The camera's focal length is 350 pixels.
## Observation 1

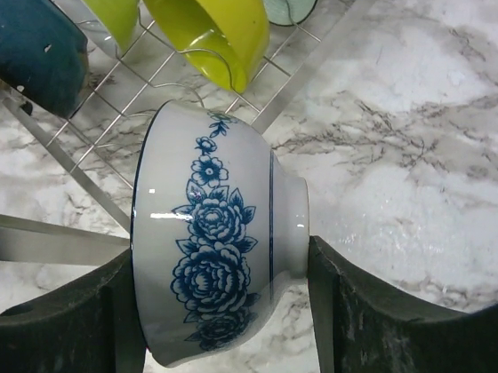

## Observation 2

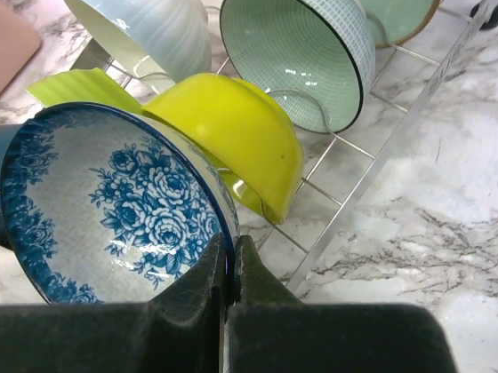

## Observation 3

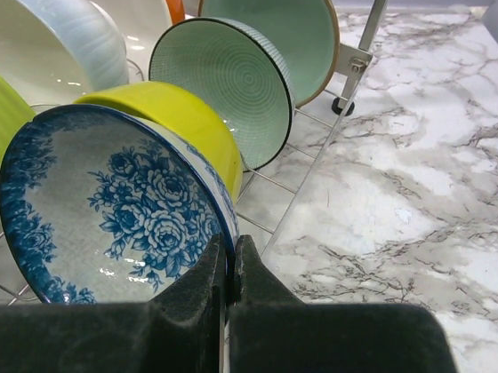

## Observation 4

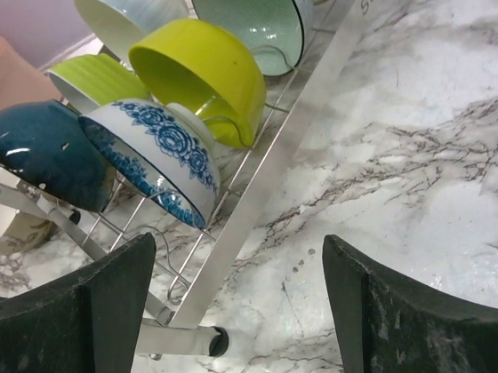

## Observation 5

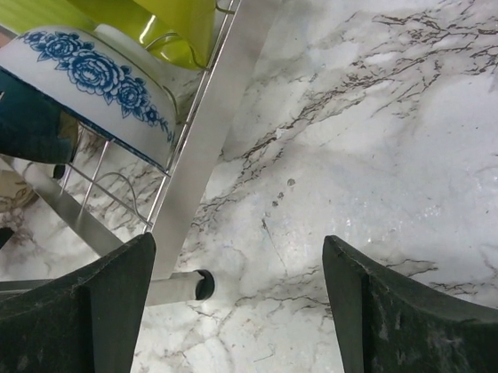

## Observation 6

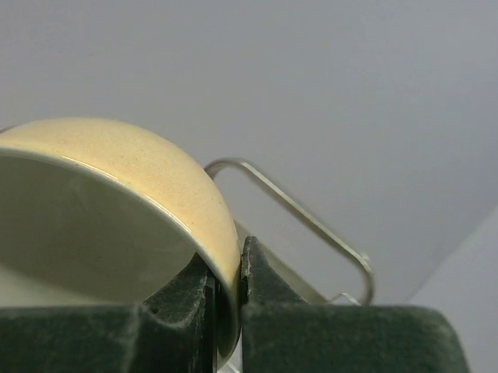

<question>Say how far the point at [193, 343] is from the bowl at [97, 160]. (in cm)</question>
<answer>5.2 cm</answer>
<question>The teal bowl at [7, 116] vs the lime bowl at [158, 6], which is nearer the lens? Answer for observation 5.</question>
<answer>The lime bowl</answer>
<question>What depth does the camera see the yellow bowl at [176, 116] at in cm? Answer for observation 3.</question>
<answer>17.3 cm</answer>
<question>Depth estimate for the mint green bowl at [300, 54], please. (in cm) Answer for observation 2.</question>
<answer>25.5 cm</answer>
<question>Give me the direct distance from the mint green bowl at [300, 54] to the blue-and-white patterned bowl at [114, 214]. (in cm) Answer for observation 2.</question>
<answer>17.0 cm</answer>
